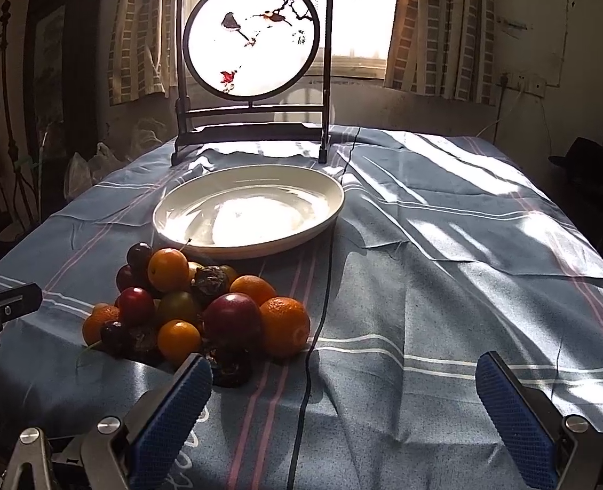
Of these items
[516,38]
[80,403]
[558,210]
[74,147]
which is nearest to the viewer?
[80,403]

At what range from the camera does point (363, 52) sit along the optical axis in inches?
48.31

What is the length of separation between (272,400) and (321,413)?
3.4 centimetres

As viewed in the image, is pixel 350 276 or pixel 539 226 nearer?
pixel 350 276

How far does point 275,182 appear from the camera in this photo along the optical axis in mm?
517

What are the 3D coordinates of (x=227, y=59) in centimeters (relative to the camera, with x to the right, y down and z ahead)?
(-17.6, -41.0, 63.6)

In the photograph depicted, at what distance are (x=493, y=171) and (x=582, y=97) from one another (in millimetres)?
1063

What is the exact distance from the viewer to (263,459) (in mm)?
161

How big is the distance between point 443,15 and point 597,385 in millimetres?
1229

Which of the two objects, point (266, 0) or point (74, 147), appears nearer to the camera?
point (266, 0)

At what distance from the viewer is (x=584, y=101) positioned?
96.9 centimetres

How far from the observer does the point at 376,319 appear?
249mm

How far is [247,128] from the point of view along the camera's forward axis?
28.38 inches

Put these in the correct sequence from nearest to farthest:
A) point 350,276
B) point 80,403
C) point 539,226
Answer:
point 80,403 < point 350,276 < point 539,226

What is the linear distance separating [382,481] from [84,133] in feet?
6.328

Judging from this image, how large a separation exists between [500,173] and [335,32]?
103.0 cm

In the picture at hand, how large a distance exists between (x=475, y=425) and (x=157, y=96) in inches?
66.62

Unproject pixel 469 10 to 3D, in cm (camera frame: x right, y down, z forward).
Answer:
(57.2, -87.8, 85.9)

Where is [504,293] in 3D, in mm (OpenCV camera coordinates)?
(202, 48, 283)

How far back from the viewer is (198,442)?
0.559ft

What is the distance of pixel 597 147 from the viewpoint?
0.862 metres

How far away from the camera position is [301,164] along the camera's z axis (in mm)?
656

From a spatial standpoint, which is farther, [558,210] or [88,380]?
[558,210]
